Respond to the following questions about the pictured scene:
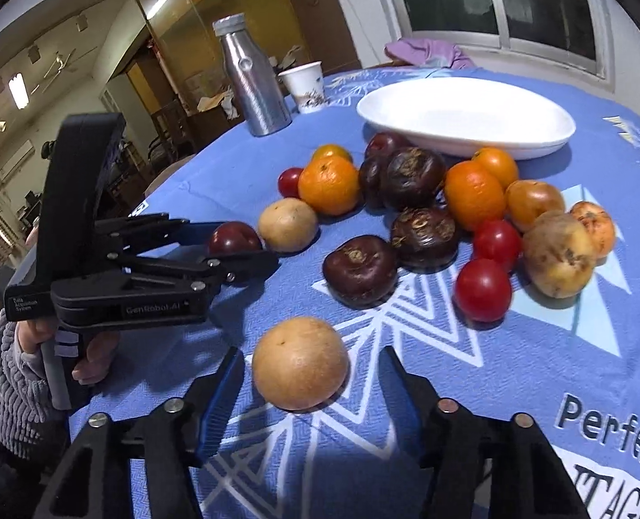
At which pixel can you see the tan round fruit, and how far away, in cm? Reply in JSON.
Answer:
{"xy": [301, 362], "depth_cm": 10.6}

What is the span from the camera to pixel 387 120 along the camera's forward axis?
0.291 m

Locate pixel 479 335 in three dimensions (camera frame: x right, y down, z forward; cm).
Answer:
(8.0, 3.6, 11.7)

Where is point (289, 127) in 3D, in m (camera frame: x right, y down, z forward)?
(-0.045, -0.207, 0.396)

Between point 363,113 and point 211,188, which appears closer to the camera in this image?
point 363,113

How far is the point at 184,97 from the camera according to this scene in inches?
63.47

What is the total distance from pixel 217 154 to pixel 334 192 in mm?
299

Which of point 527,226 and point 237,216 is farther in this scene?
point 237,216

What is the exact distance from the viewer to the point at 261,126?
1.302 ft

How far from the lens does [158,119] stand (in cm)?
154.7

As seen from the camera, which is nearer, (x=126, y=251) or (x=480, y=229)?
(x=480, y=229)

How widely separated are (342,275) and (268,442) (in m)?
0.093

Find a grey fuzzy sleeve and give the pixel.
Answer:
(10, 379)

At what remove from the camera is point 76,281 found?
9.4cm

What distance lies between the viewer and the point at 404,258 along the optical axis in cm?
15.1

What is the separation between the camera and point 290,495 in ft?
0.280

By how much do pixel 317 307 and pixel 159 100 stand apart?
4.316 m

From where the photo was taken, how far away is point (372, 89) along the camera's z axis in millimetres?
439

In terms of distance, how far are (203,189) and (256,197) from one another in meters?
0.107
